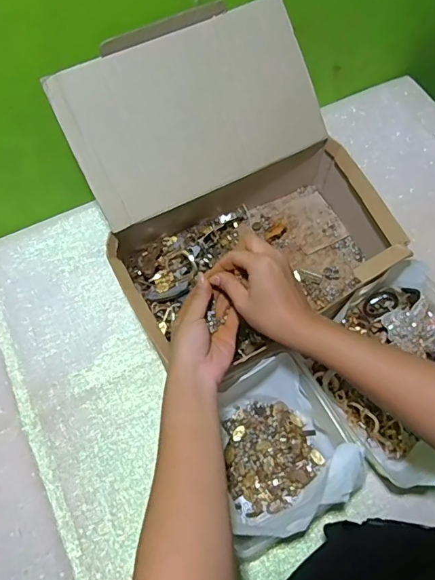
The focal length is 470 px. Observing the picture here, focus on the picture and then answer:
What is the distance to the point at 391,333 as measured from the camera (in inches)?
22.50

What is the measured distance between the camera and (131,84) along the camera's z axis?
545 mm

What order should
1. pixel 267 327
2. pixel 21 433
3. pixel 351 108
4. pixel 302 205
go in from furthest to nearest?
pixel 351 108 > pixel 302 205 > pixel 21 433 > pixel 267 327

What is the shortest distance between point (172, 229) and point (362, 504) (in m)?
0.41

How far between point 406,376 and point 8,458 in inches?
18.05

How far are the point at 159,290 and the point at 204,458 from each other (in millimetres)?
276

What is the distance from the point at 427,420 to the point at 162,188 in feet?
1.27

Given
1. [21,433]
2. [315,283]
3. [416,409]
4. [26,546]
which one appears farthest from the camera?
[315,283]

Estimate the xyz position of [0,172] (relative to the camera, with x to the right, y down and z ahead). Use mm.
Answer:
(-284, -154, 608)

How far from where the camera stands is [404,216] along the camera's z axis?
68.7cm

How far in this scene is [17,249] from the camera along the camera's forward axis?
2.273 feet

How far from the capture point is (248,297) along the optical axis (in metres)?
0.45

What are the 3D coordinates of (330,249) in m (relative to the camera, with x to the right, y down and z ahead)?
(0.162, -0.059, 0.668)

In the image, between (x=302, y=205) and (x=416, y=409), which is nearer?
(x=416, y=409)

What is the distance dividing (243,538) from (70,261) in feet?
1.43

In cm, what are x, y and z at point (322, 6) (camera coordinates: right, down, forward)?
(14.2, -38.4, 61.6)

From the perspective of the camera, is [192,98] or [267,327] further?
[192,98]

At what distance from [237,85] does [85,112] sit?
7.53 inches

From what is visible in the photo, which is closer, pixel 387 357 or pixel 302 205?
pixel 387 357

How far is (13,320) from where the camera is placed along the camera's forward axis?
0.64 metres

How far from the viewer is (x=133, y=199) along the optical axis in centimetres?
57.1

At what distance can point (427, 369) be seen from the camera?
0.38 meters

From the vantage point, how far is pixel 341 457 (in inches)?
19.15
